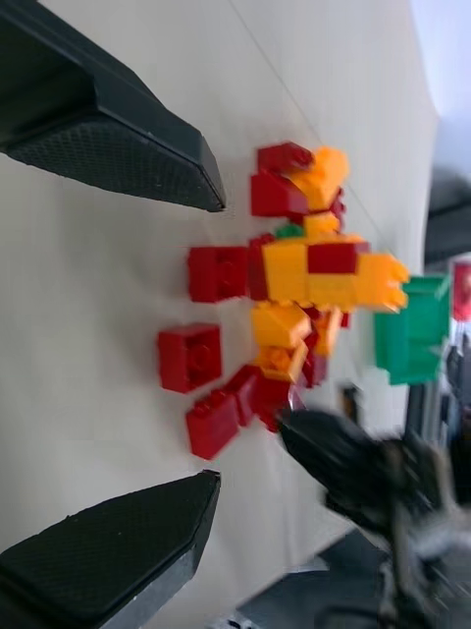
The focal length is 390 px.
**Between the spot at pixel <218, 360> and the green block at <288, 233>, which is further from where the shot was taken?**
The green block at <288, 233>, it's more distant.

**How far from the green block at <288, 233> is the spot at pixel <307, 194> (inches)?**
They're about 1.3 inches apart.

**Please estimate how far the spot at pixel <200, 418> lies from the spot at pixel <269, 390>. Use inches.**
Estimated: 2.4 inches.

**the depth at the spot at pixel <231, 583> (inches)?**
About 11.0 inches from the camera.

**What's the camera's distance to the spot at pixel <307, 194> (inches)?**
Close to 11.3 inches.

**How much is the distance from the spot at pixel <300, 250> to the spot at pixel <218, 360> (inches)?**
roughly 3.3 inches

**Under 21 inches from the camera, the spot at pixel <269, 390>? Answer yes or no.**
yes

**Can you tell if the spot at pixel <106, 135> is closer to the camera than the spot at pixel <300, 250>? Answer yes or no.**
yes

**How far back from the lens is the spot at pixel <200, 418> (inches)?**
Approximately 8.6 inches.

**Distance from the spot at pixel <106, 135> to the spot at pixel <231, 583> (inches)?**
~12.4 inches

